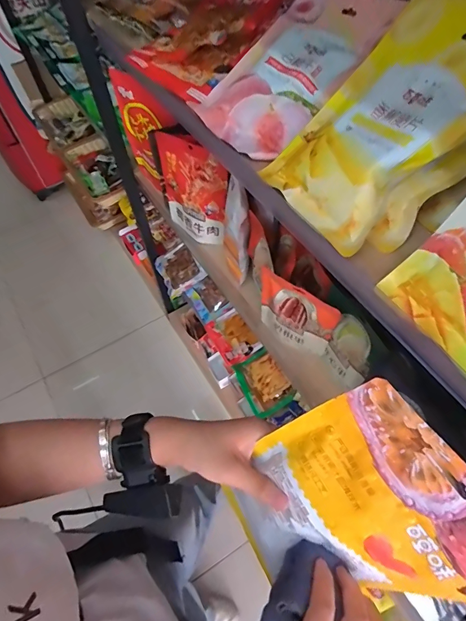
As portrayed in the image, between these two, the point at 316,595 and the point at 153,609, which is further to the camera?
the point at 153,609

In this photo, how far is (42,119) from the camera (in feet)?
5.428

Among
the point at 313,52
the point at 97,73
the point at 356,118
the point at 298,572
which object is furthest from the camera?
the point at 97,73

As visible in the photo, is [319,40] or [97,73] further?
[97,73]

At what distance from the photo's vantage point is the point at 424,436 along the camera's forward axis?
0.236 metres

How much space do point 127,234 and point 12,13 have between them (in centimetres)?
95.4

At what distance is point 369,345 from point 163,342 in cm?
118.4

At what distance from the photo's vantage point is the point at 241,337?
42.52 inches

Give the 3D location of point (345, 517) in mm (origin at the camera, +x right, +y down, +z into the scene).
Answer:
(87, 160, 297)

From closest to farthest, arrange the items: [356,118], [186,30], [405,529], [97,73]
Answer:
[405,529] < [356,118] < [186,30] < [97,73]

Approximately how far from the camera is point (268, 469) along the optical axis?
346mm

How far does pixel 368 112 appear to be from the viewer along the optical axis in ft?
1.329

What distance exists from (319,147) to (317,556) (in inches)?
15.47

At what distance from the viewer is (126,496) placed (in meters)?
0.362

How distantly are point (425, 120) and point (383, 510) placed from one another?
0.343m

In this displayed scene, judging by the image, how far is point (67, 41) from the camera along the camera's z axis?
1.279 m

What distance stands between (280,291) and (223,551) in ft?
3.024

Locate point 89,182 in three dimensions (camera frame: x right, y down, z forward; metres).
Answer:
(-0.520, -0.464, 1.384)

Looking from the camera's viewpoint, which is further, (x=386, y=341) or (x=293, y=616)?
(x=386, y=341)

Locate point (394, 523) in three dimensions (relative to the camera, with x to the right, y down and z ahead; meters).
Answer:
(0.117, 0.155, 0.279)

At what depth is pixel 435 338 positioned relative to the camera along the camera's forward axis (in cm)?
33.3

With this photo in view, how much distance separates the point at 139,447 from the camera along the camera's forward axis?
0.351 metres

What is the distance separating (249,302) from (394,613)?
2.778 feet
